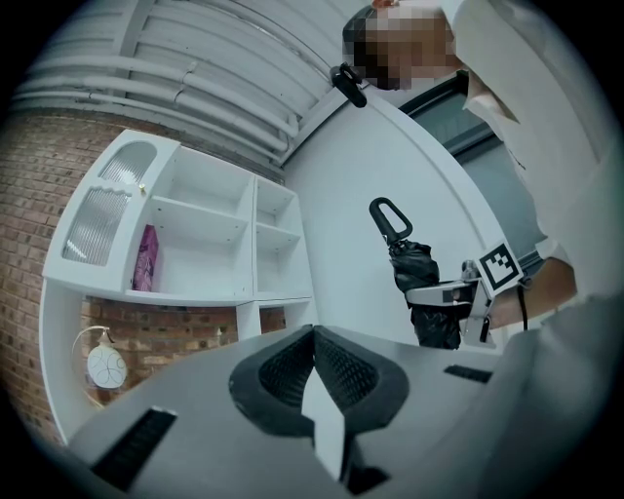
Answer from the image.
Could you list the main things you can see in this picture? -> Person, grippers, folded umbrella, white cabinet, lamp, brick wall, pipes
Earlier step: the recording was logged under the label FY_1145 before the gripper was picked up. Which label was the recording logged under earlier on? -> The recording was logged under the label FY_1145.
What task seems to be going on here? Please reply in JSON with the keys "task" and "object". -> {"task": "holding a folded umbrella with a gripper", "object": "black umbrella"}
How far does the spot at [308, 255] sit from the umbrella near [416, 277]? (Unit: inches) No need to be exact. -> In the real scene, the umbrella near [416, 277] and the spot at [308, 255] are separated by 33 inches, point to point.
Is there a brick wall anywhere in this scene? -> Yes, there is a brick wall behind the white cabinet.
